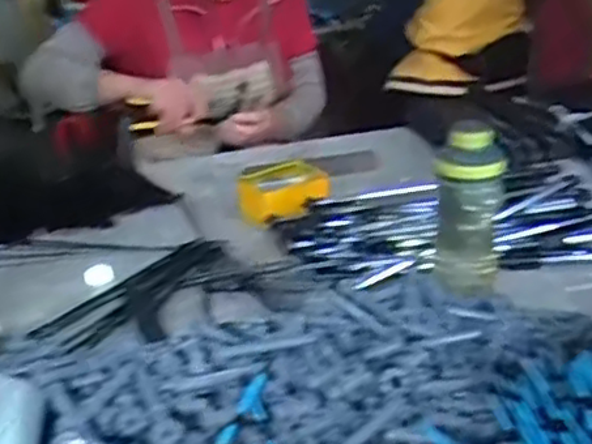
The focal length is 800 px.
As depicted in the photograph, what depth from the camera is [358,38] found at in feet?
7.60

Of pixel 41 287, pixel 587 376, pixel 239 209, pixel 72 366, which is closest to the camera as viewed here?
pixel 587 376

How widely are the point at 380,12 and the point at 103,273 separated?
1497mm

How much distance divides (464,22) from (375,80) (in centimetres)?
32.9

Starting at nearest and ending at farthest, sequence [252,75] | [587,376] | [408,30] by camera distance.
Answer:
[587,376] < [252,75] < [408,30]

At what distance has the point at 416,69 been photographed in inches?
85.13

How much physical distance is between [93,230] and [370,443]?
555 mm

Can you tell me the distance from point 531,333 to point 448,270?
0.376 ft

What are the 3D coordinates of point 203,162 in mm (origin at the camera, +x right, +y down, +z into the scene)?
(-146, -93, 1257)

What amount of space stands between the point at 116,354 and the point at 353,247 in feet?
1.07

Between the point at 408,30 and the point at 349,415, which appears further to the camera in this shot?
the point at 408,30

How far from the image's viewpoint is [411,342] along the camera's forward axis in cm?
73.1

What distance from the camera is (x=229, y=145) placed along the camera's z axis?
4.740 ft

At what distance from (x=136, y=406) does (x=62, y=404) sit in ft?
0.20

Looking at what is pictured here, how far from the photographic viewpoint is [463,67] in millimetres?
2196

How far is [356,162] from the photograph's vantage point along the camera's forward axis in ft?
4.11

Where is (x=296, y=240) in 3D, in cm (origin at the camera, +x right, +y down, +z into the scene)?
(0.0, 2.2, 95.2)

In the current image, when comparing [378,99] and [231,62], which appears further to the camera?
[378,99]

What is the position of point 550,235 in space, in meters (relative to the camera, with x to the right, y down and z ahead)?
(0.299, 0.016, 0.949)

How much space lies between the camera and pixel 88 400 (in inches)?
25.17

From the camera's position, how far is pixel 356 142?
1500 millimetres

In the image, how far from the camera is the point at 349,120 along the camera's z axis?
2.48 meters
